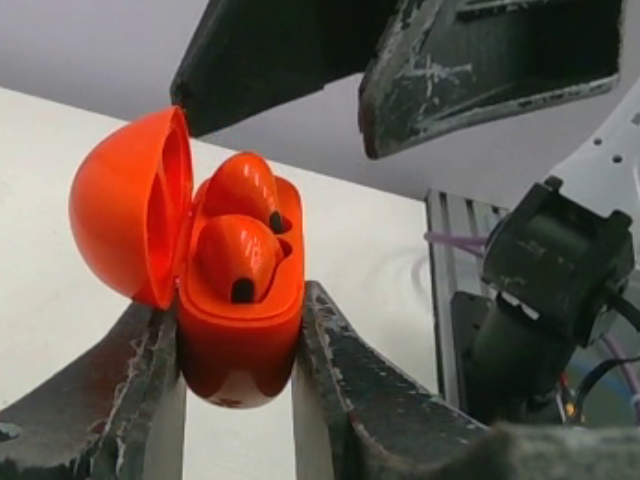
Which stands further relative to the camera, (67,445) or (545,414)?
(545,414)

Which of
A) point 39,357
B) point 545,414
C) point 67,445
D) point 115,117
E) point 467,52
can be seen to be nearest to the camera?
point 67,445

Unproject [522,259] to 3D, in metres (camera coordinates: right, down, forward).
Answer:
(0.127, 0.012, 0.473)

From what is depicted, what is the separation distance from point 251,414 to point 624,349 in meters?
0.350

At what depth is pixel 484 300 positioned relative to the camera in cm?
62.8

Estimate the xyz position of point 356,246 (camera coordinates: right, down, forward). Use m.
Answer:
(0.032, 0.005, 0.662)

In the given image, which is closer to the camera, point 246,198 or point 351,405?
point 351,405

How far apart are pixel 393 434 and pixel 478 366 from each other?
470mm

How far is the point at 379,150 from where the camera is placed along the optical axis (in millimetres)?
139

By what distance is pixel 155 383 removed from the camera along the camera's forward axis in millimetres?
93

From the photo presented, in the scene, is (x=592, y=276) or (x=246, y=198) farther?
(x=592, y=276)

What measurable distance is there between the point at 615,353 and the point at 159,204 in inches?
22.55

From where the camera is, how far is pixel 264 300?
0.113 metres

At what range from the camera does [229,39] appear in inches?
6.68

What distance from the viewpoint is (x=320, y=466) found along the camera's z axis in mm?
87

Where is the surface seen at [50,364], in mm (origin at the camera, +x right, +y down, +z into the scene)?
(-166, 77, 435)

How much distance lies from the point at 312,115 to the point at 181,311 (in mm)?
688

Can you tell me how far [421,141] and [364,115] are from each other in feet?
0.053

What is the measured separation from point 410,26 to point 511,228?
358 millimetres

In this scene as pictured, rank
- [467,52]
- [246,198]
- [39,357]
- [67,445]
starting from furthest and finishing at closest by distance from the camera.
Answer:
[39,357]
[467,52]
[246,198]
[67,445]

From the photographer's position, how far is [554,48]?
0.176 m

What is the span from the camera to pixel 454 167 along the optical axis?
0.807m

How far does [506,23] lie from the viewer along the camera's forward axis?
165 millimetres
